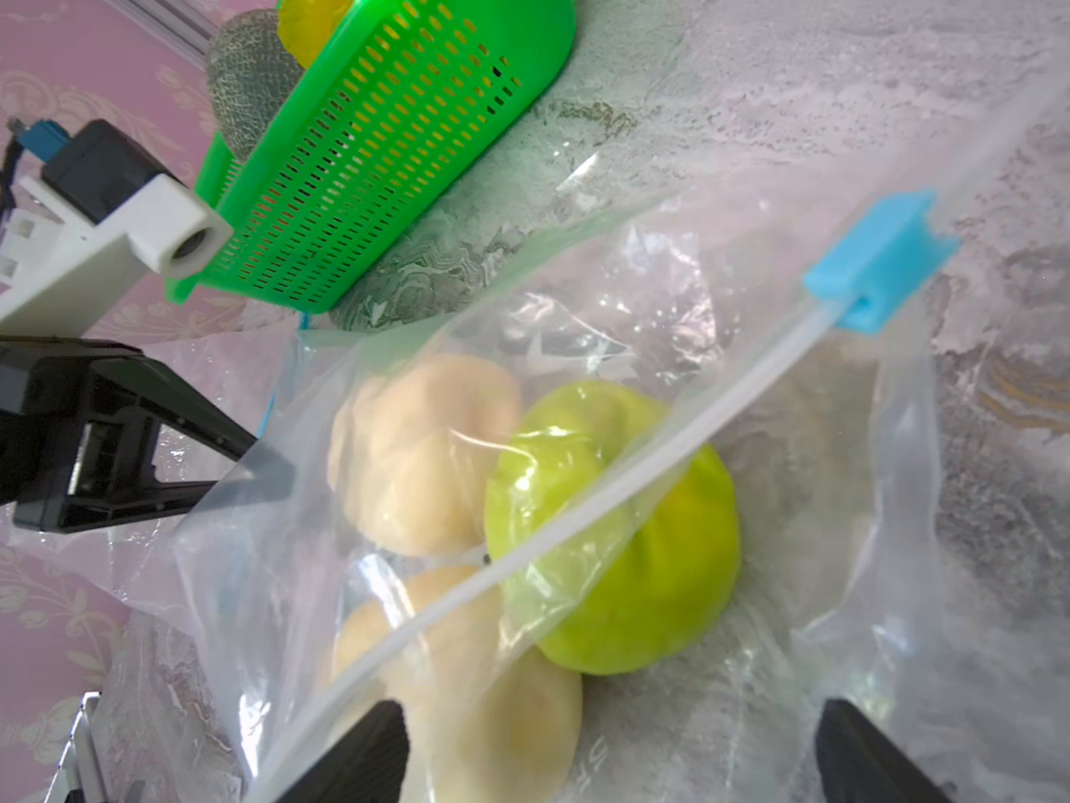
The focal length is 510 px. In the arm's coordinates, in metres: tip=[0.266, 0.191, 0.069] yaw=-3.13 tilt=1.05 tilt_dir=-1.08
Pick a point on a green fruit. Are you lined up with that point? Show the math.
Green fruit: pixel (668, 550)
Where the gripper would land if it went straight down: (748, 718)
Gap right in the picture ≈ 0.004 m
Gap up in the picture ≈ 0.035 m
Picture right, in the arm's axes = (cos(yaw), sin(yaw)) = (cos(-3.13), sin(-3.13)) = (-1.000, -0.012)
Picture up, in the arm's axes = (-sin(yaw), cos(yaw)) = (0.012, -1.000)
Move = gap right × picture right + gap up × picture up = 0.004 × (-1.000, -0.012) + 0.035 × (0.012, -1.000) = (-0.004, -0.035) m
Goal = tip + move = (0.266, 0.191) + (-0.004, -0.035) = (0.262, 0.156) m
Distance to move = √((-0.004)² + (-0.035)²) = 0.035 m
Lined up (within 0.02 m)? 0.035 ≥ 0.02, so no
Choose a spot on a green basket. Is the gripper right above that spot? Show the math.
Green basket: pixel (422, 80)
Where the gripper would land if it went straight down: (748, 718)
Gap right in the picture ≈ -0.121 m
Gap up in the picture ≈ 0.283 m
Picture right, in the arm's axes = (cos(yaw), sin(yaw)) = (cos(-3.13), sin(-3.13)) = (-1.000, -0.012)
Picture up, in the arm's axes = (-sin(yaw), cos(yaw)) = (0.012, -1.000)
Move = gap right × picture right + gap up × picture up = -0.121 × (-1.000, -0.012) + 0.283 × (0.012, -1.000) = (0.124, -0.282) m
Goal = tip + move = (0.266, 0.191) + (0.124, -0.282) = (0.390, -0.091) m
Distance to move = √(0.124² + (-0.282)²) = 0.308 m
Lined up (within 0.02 m)? 0.308 ≥ 0.02, so no
